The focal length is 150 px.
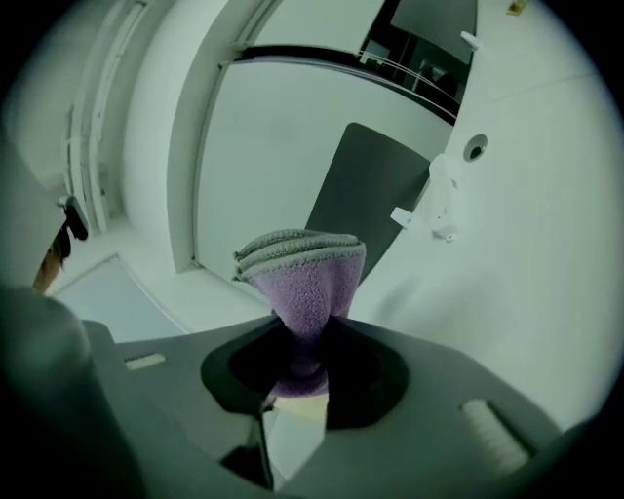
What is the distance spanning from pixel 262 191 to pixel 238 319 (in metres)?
0.774

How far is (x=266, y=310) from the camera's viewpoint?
0.944 meters

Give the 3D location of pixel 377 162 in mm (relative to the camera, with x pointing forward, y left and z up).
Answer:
(311, -164, 205)

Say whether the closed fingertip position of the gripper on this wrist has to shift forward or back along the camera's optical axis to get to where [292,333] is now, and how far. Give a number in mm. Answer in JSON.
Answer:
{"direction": "back", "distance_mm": 19}

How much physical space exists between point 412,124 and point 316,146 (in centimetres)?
36.6

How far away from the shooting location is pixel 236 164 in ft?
1.984

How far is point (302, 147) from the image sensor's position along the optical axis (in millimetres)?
509

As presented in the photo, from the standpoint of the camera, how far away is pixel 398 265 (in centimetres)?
35.2

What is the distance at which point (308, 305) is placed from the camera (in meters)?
0.084

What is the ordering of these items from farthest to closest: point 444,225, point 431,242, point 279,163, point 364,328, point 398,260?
point 279,163 → point 398,260 → point 431,242 → point 444,225 → point 364,328

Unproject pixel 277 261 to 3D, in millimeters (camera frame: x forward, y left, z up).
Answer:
(86, 20, -9)

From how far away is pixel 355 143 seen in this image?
12.07 inches

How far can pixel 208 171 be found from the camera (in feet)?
2.166

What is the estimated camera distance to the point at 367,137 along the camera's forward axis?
293 millimetres

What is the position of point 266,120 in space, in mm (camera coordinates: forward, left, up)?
(491, 182, 528)

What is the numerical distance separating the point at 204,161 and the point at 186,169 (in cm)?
10.5

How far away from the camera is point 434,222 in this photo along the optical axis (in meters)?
0.272

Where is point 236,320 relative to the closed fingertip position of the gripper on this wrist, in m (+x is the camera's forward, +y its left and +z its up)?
(0.707, 0.457, -0.410)

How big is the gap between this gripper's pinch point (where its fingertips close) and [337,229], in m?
0.334

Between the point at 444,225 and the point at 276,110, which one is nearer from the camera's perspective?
the point at 444,225

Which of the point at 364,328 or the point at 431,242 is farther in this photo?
the point at 431,242

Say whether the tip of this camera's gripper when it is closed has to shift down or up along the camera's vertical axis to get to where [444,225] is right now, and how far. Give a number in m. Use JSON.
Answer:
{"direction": "up", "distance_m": 0.091}

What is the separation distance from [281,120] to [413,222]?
60.7cm

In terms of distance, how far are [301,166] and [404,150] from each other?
37.7 centimetres

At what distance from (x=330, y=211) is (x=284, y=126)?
0.426 m

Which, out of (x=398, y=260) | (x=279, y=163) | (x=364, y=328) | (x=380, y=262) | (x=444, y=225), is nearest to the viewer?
(x=364, y=328)

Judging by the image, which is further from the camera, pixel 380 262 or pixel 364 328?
pixel 380 262
